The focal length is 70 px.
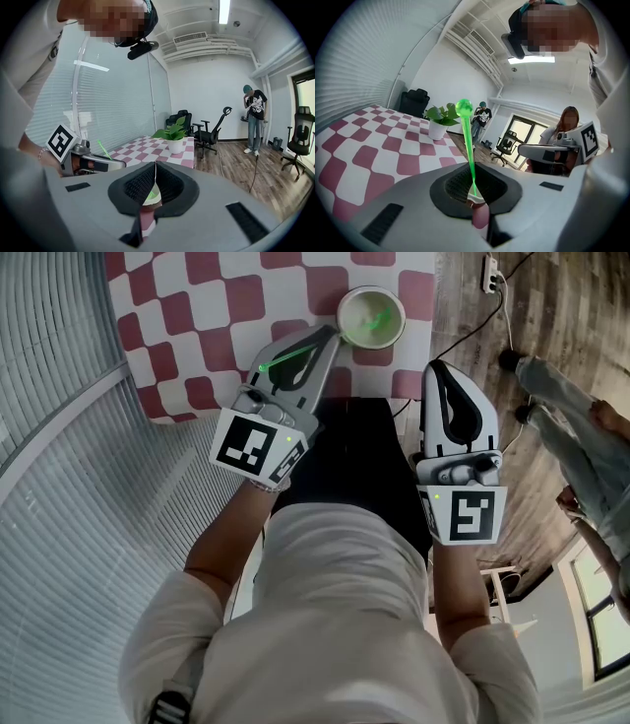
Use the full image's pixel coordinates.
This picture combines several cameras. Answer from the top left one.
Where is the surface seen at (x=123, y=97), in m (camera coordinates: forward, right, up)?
(0.748, -0.366, 0.306)

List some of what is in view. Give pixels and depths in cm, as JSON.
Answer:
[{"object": "potted plant", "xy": [175, 143], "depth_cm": 40.8}]

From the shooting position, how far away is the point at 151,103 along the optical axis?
1.258 metres

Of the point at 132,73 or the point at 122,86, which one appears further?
the point at 132,73

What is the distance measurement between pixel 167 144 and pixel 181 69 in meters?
2.592

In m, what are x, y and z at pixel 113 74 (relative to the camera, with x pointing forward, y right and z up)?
(0.615, -0.444, 0.520)

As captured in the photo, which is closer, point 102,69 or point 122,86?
point 102,69

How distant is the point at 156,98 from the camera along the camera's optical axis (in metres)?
1.401

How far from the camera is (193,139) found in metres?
0.626

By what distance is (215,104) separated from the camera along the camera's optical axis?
180.2 centimetres

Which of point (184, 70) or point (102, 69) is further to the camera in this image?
point (184, 70)

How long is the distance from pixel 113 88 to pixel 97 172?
0.751m

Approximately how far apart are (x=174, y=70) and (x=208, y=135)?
227.4 cm

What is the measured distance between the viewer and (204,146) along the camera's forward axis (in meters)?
1.518

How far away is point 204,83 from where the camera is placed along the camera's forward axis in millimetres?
1852

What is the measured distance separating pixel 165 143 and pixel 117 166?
19.63 inches

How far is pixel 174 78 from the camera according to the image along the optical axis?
2.207m

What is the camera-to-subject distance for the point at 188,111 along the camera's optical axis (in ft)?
7.189
